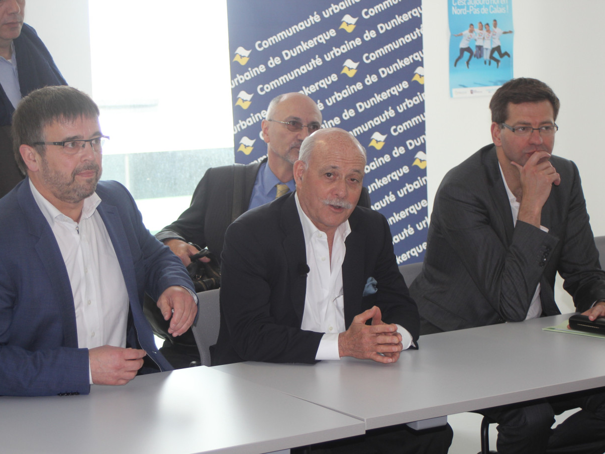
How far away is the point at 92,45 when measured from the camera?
4.31 meters

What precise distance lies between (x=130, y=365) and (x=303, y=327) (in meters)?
0.74

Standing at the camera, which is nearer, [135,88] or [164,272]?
[164,272]

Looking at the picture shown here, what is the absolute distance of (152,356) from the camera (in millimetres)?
2201

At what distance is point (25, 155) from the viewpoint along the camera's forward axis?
2.12 m

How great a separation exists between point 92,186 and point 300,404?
1067mm

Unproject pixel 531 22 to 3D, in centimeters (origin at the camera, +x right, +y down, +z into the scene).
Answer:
(198, -178, 549)

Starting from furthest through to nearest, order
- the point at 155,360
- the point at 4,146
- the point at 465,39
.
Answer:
the point at 465,39 → the point at 4,146 → the point at 155,360

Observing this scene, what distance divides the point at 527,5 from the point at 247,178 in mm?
3352

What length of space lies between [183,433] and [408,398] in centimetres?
58

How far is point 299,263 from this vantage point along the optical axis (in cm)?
229

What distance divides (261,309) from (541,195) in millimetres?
1314

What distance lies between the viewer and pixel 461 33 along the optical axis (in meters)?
5.20

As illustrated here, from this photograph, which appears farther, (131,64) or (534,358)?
(131,64)

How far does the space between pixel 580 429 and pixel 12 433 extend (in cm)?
218

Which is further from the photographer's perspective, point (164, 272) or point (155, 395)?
point (164, 272)

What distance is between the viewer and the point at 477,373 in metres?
1.85

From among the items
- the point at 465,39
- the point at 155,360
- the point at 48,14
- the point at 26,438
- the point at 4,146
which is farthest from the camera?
the point at 465,39

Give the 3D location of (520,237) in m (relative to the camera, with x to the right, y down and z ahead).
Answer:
(0.89, 0.04, 2.57)

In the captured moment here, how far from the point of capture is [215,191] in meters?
3.55

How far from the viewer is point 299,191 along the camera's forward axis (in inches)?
96.8

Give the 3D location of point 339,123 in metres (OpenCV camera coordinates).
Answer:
(0.27, -0.77, 4.68)

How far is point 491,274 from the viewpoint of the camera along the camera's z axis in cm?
262
